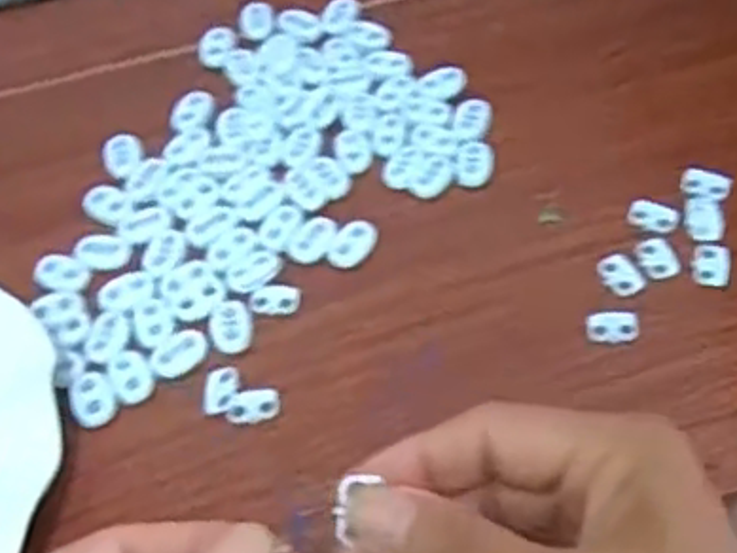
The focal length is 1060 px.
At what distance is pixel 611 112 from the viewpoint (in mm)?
479

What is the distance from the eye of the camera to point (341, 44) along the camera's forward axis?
505 millimetres

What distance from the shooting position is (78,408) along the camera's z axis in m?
0.406

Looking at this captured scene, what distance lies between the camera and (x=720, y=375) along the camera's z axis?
0.392 metres

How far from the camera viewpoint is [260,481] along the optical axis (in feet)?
1.282

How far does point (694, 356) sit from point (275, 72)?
23.3cm

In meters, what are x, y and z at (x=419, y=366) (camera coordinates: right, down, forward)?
(0.020, 0.035, 0.409)

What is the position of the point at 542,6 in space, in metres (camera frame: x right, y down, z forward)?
(0.086, -0.133, 0.520)

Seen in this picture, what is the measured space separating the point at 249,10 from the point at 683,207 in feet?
0.750

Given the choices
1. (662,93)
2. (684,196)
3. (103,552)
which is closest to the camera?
(103,552)

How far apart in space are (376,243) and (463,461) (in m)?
0.178

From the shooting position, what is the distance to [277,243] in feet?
1.454

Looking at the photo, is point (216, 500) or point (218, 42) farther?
point (218, 42)

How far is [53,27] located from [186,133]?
120 mm

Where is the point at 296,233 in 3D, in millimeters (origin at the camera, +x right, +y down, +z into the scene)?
(-30, -18, 445)

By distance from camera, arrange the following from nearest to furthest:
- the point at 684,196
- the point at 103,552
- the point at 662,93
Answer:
the point at 103,552, the point at 684,196, the point at 662,93

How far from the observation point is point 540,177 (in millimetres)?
455

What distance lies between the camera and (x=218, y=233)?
0.449 metres

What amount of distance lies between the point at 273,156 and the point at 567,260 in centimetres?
13.8

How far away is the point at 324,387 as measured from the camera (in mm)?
408

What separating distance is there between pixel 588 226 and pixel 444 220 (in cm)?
6.0

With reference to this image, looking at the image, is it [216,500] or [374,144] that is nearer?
[216,500]

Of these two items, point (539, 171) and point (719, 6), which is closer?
point (539, 171)
